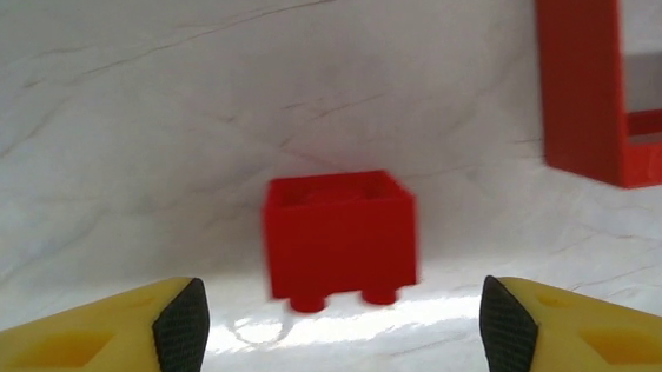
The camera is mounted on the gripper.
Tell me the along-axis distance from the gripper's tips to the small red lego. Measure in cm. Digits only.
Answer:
0.6
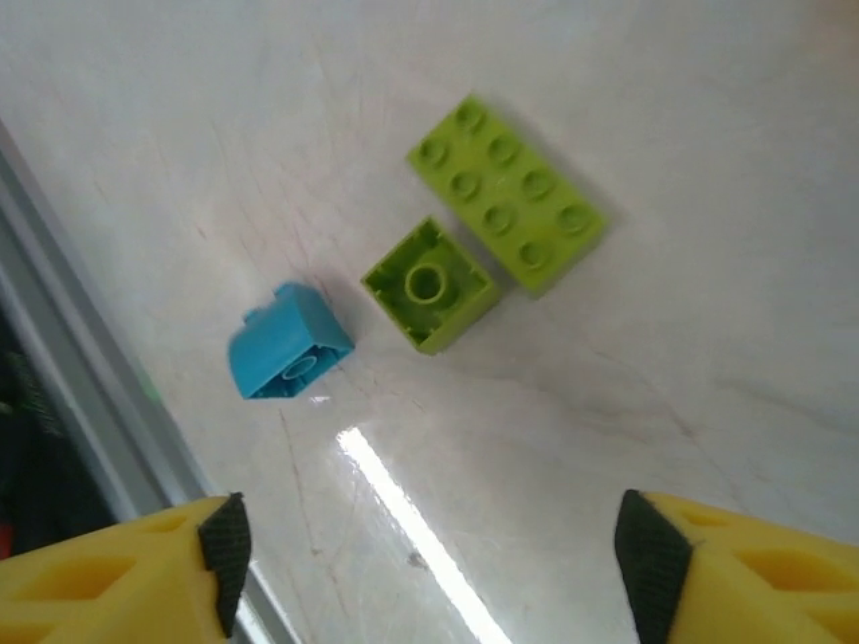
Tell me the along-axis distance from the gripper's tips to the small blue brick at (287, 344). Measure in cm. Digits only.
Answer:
8.1
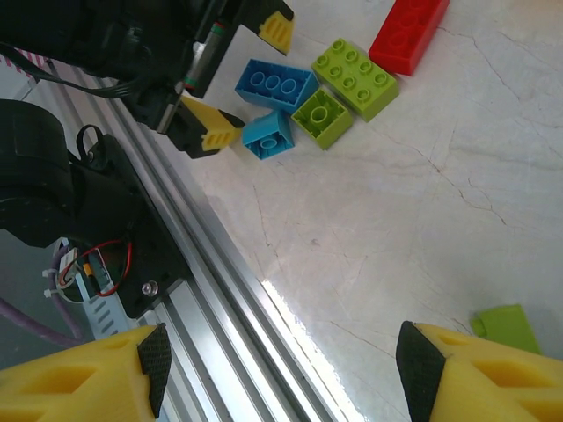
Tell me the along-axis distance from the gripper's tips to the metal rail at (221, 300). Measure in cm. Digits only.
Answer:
14.8
